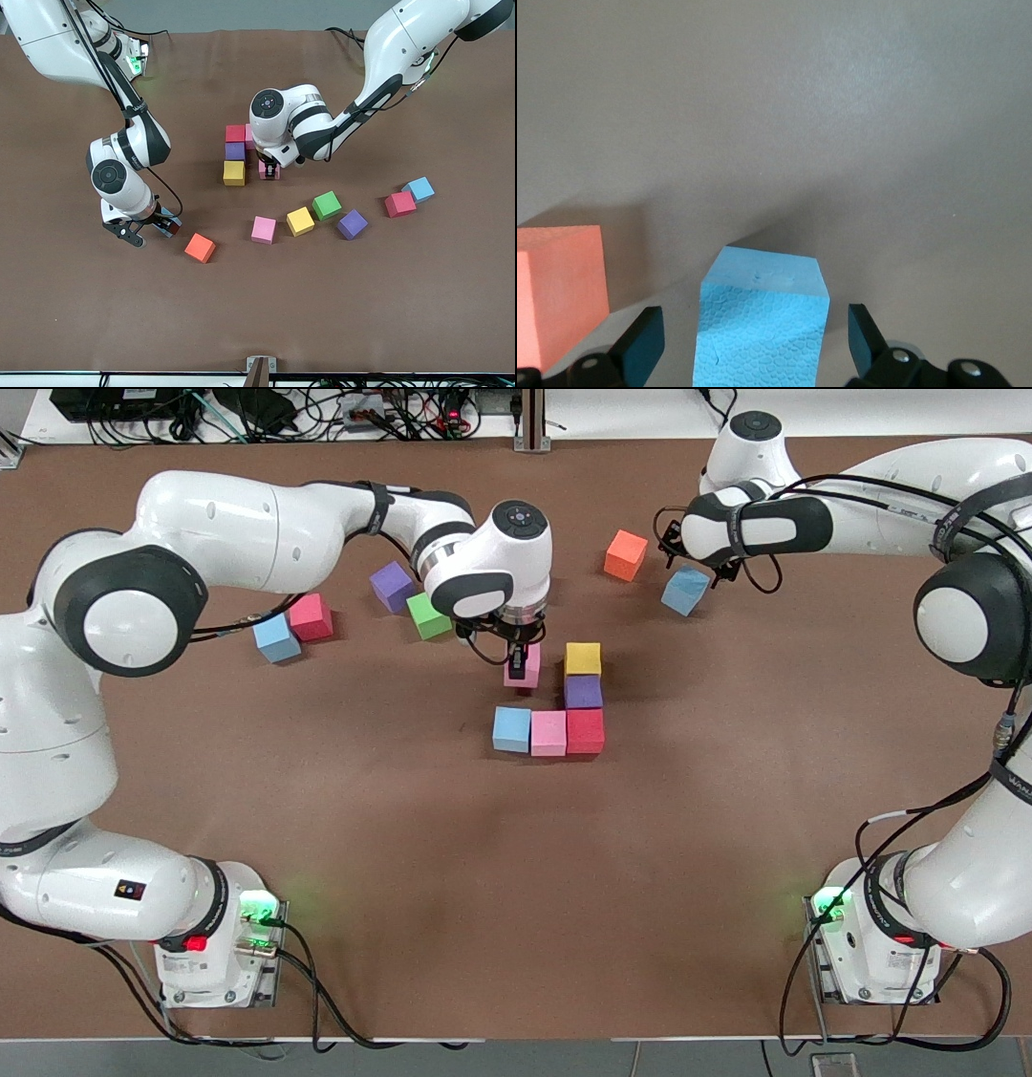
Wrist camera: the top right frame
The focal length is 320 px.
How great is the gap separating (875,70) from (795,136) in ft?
0.203

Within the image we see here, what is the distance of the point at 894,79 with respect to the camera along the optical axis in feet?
0.628

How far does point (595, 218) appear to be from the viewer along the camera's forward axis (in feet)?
0.674

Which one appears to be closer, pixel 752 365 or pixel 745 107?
pixel 752 365

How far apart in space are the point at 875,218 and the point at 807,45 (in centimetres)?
11.4

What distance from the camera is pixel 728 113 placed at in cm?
19.6

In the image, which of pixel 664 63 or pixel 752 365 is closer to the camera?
pixel 752 365

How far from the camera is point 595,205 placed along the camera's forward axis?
204mm

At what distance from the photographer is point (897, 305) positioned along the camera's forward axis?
20.6cm

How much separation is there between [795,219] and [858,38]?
0.116m

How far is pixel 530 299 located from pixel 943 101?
24.5 centimetres

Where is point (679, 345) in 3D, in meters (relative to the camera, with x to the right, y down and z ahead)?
(-0.064, 0.101, 0.213)

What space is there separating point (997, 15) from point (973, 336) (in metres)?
0.200

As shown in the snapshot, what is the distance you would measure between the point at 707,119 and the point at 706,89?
18 mm

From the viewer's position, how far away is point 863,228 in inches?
7.93

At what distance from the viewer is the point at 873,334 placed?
0.391 ft

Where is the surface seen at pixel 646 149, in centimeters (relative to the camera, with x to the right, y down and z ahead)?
(-8.0, -2.7, 20.0)

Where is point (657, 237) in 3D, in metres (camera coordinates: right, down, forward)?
(-0.075, 0.028, 0.205)

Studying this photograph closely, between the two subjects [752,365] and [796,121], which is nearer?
[752,365]

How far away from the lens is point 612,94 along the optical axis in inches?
7.74

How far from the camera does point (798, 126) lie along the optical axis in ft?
0.643
